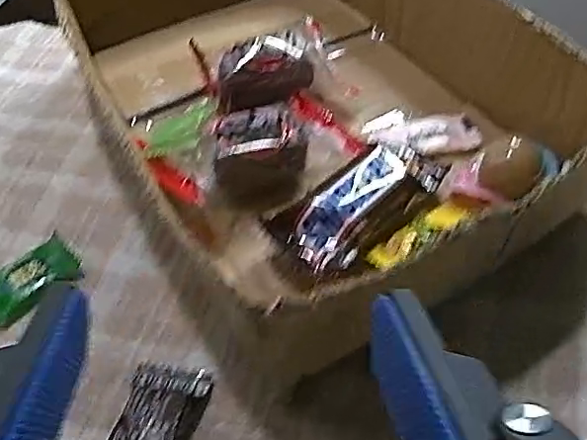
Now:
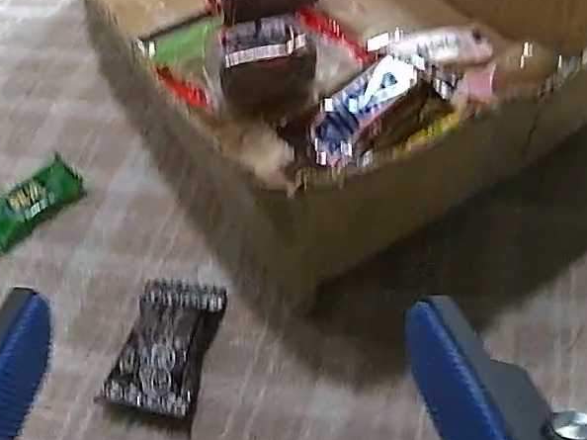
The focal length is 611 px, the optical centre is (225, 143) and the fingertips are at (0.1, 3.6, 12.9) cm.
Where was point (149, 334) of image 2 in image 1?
[138, 416]
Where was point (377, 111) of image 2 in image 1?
[363, 207]
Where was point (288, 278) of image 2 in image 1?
[270, 371]
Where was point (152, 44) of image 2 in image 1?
[149, 123]
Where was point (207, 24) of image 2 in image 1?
[202, 107]
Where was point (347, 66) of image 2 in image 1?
[337, 156]
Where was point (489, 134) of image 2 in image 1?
[463, 252]
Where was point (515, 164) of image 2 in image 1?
[492, 264]
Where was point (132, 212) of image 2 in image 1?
[127, 294]
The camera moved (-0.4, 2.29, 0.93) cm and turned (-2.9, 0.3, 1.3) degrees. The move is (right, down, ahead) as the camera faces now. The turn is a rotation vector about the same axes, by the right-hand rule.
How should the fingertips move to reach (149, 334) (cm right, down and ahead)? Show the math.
In image 1: (138, 416)
Lens distortion: too large to triangulate
Depth ≈ 18.1 cm
Right of the camera ≈ -2.4 cm
Down from the camera ≈ 5.9 cm
Offset = (right, down, depth) - fingertips = (-2.4, 5.9, 18.1) - (0.1, 3.6, 12.9) = (-2.5, 2.3, 5.2) cm
Between the fingers? no
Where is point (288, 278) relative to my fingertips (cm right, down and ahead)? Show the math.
In image 1: (270, 371)
Lens distortion: too large to triangulate
Depth ≈ 17.5 cm
Right of the camera = (x - centre x) · depth / focal length = (288 - 225) · 17.5 / 611 = 1.8 cm
Down from the camera = (y - centre y) · depth / focal length = (278 - 143) · 17.5 / 611 = 3.9 cm
Offset = (right, down, depth) - fingertips = (1.8, 3.9, 17.5) - (0.1, 3.6, 12.9) = (1.7, 0.3, 4.6) cm
Between the fingers? no
